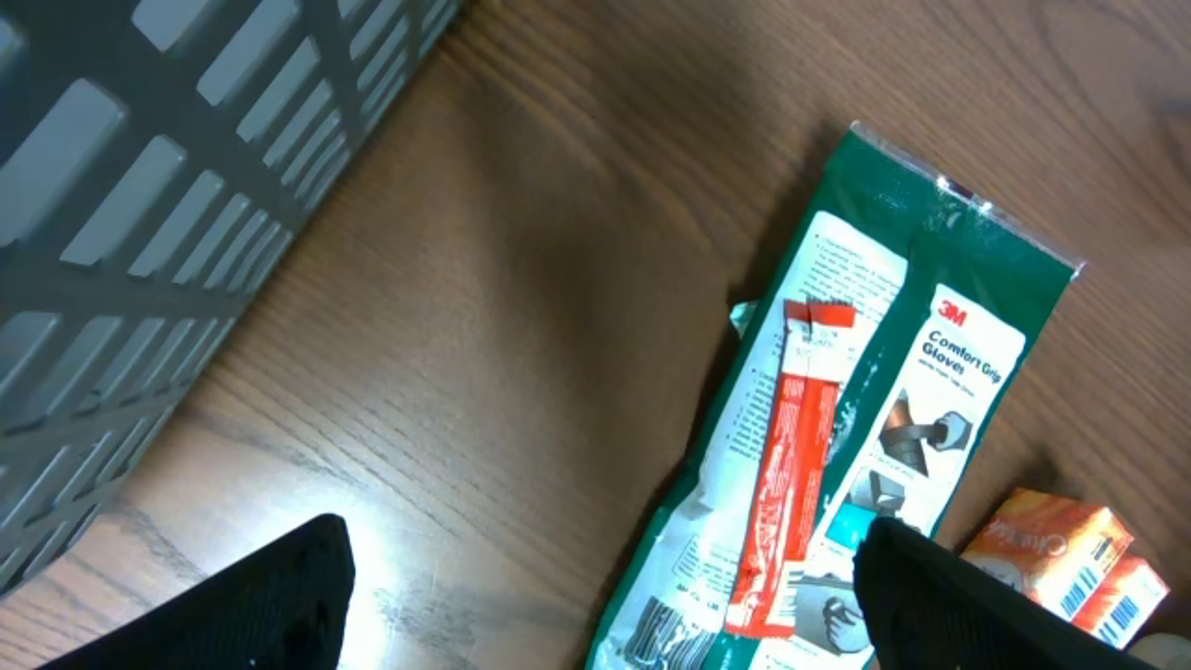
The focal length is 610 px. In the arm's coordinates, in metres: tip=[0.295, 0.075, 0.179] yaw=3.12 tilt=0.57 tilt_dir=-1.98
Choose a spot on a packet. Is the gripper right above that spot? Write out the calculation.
Packet: at (1119, 607)
Where the gripper would land: (499, 435)
Error right in the picture ≈ 0.288 m
Error up in the picture ≈ -0.080 m
Picture right, in the arm's axes = (cos(yaw), sin(yaw)) = (cos(3.12), sin(3.12)) = (-1.000, 0.022)
Picture up, in the arm's axes = (-sin(yaw), cos(yaw)) = (-0.022, -1.000)
Move = error right × picture right + error up × picture up = 0.288 × (-1.000, 0.022) + (-0.080) × (-0.022, -1.000) = (-0.286, 0.086) m
Goal = tip + move = (0.295, 0.075) + (-0.286, 0.086) = (0.009, 0.161) m
Distance to move = √((-0.286)² + 0.086²) = 0.299 m
Lined up (within 0.02 m)? 0.299 ≥ 0.02, so no
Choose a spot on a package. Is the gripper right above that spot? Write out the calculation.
Package: at (907, 250)
Where the gripper would land: (499, 435)
Error right in the picture ≈ 0.178 m
Error up in the picture ≈ 0.087 m
Picture right, in the arm's axes = (cos(yaw), sin(yaw)) = (cos(3.12), sin(3.12)) = (-1.000, 0.022)
Picture up, in the arm's axes = (-sin(yaw), cos(yaw)) = (-0.022, -1.000)
Move = error right × picture right + error up × picture up = 0.178 × (-1.000, 0.022) + 0.087 × (-0.022, -1.000) = (-0.180, -0.083) m
Goal = tip + move = (0.295, 0.075) + (-0.180, -0.083) = (0.115, -0.008) m
Distance to move = √((-0.180)² + (-0.083)²) = 0.198 m
Lined up (within 0.02 m)? 0.198 ≥ 0.02, so no
